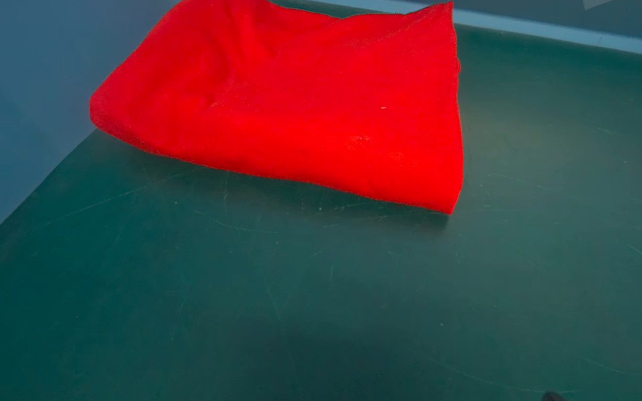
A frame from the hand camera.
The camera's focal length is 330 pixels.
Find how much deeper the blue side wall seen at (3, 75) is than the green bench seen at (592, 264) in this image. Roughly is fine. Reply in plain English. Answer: The blue side wall seen at (3, 75) sits 76 mm further back.
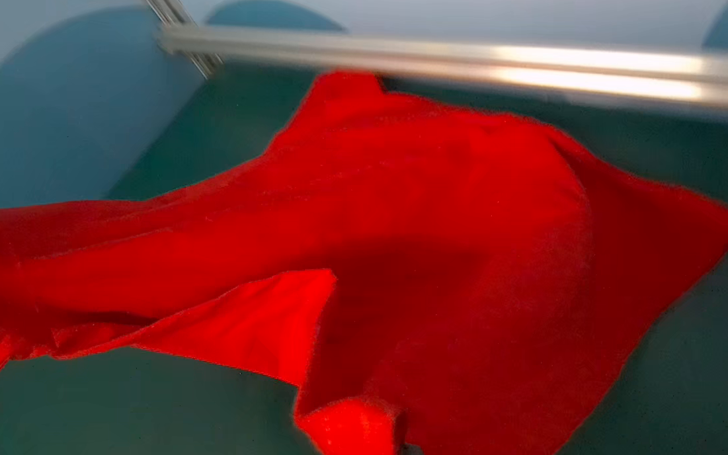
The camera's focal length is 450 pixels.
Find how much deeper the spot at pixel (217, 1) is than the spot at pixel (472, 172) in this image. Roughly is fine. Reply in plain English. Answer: The spot at pixel (217, 1) sits 300 mm further back.
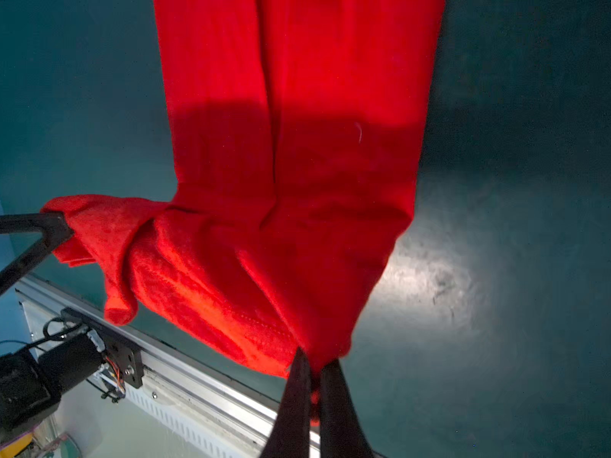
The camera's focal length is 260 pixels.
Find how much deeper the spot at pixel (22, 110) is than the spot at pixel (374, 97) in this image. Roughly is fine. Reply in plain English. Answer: The spot at pixel (22, 110) sits 213 mm further back.
